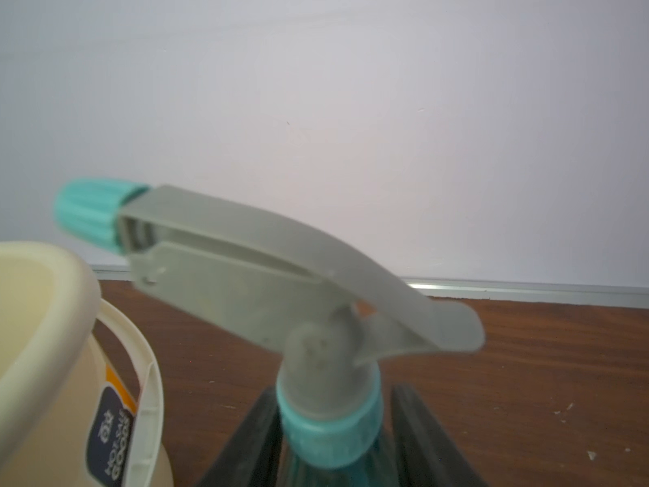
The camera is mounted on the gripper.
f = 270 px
Is the gap between the camera and the bucket at <50, 261> smaller than 10 in?
1: No
2: Yes
2
Is the gap between the camera and the worktop at <555, 358> smaller than 20 in?
1: Yes
2: No
1
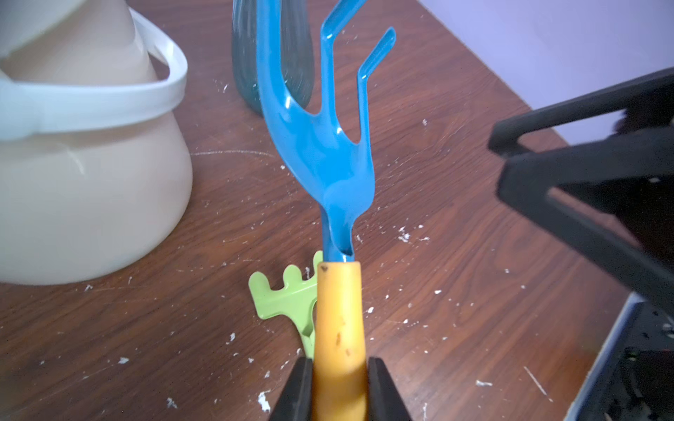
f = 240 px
Is the gap between the camera and point <399, 397> smaller than 1.7 in?
1: No
2: Yes
1
Is the gap between the camera and the white bail at <163, 91> smaller than 7 in?
1: No
2: Yes
2
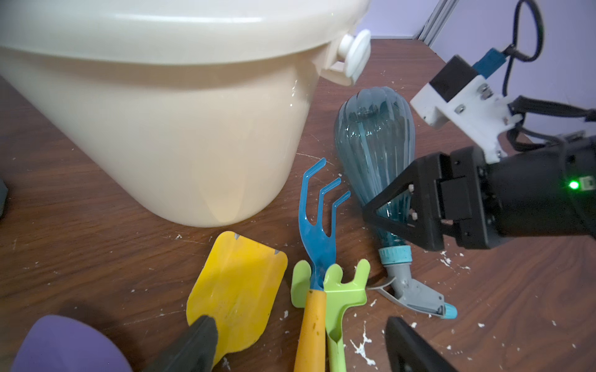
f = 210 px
Is the gap between the camera and the lime-green rake at <341, 290> smaller than 13 in?
1: No
2: Yes
2
Is the gap between the camera and the blue rake at <317, 225> smaller than 4 in?
1: No
2: Yes
1
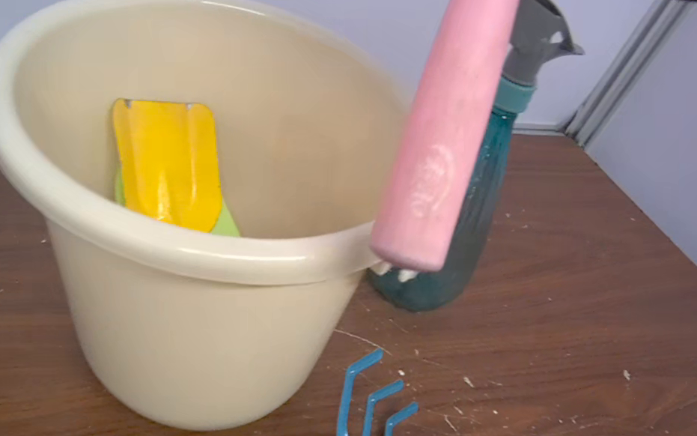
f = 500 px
Is the gap between the camera and the pink handle at <455, 85> smaller than 4 in?
1: Yes
2: No
2
Is the gap between the camera and point <38, 353> smaller than 6 in?
1: Yes
2: No
2
